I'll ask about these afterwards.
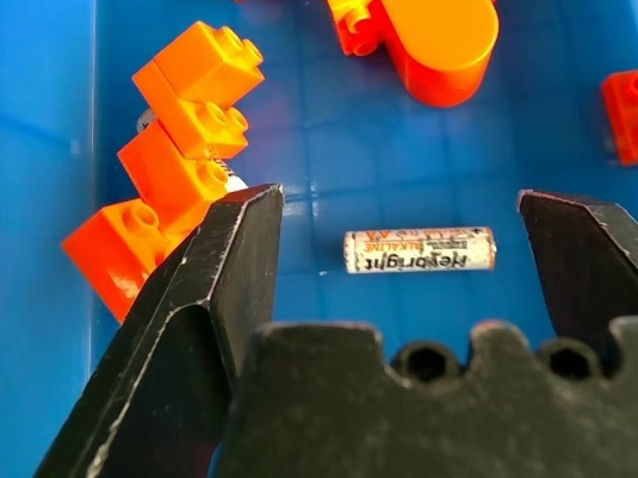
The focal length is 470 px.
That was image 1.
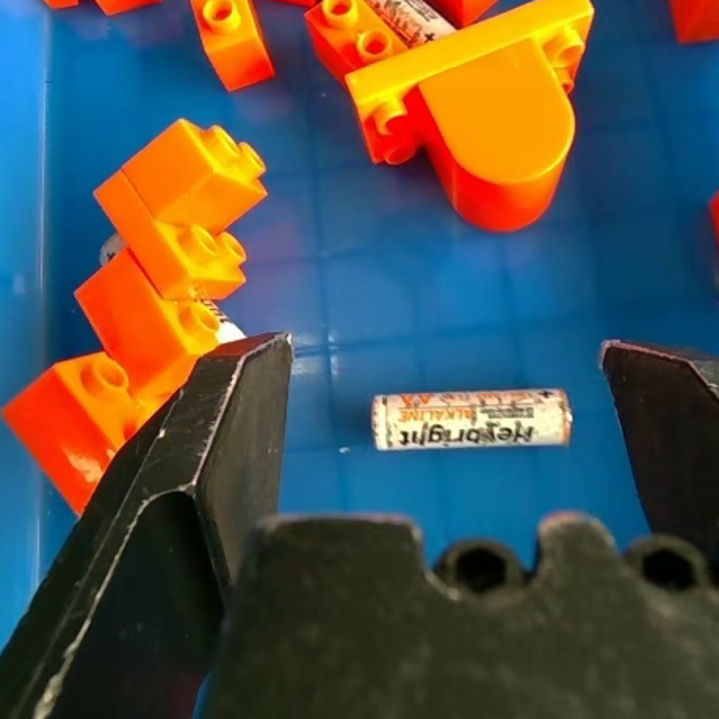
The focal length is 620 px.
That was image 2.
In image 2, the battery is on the right.
